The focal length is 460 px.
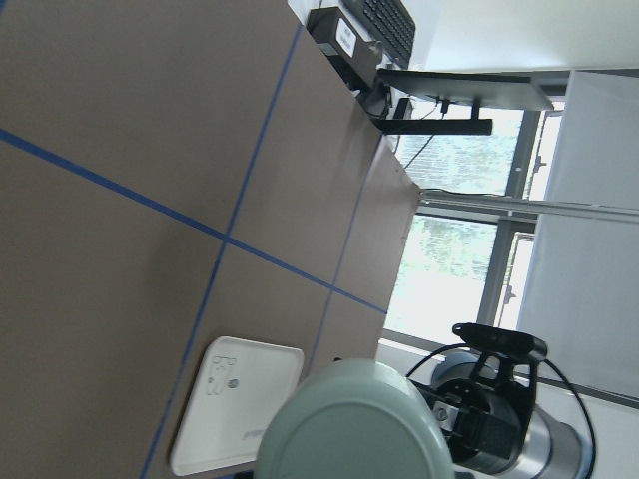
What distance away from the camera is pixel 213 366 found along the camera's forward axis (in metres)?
0.76

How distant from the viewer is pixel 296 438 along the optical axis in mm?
153

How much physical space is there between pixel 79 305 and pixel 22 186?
0.15m

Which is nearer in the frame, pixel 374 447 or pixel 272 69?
pixel 374 447

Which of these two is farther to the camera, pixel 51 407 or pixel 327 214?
pixel 327 214

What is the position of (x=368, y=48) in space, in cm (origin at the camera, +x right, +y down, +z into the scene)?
(11.8, -46.1, 110.5)

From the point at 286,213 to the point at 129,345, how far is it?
14.58 inches

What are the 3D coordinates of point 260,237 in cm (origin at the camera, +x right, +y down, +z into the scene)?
(-10.4, -0.8, 81.3)

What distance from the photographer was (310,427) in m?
0.15

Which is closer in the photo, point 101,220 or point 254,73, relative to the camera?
point 101,220

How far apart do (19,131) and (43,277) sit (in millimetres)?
155

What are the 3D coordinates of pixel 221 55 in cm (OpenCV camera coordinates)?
(-14.1, -26.8, 66.6)

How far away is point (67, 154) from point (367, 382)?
0.47m

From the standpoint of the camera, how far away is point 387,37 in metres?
1.26

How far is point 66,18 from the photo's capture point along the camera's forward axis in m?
0.47

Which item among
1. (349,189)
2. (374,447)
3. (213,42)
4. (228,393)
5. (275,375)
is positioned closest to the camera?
(374,447)

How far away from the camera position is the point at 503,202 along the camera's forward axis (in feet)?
4.46

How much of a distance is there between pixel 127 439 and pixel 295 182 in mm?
502

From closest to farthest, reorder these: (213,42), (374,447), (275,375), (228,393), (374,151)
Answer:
1. (374,447)
2. (213,42)
3. (228,393)
4. (275,375)
5. (374,151)

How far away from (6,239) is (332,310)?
74.3 centimetres

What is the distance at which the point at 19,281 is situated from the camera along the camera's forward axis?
1.568 feet

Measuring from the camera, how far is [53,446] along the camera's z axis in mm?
542

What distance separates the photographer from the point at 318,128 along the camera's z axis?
90.9 centimetres
